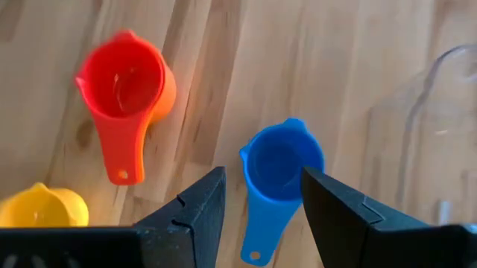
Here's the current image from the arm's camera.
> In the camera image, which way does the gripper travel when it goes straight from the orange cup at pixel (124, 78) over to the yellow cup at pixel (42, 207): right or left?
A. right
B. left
B
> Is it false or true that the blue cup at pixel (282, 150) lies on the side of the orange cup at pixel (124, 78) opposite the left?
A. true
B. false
A
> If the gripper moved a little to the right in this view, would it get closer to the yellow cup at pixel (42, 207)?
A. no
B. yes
A
